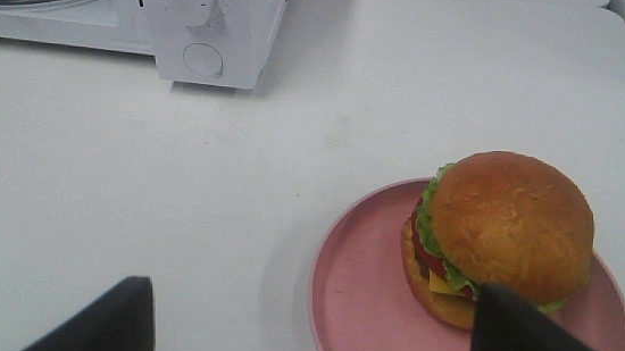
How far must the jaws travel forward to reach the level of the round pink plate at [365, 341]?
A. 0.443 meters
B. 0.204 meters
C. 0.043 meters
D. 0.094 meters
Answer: B
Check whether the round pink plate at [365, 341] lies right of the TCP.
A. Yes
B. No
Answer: A
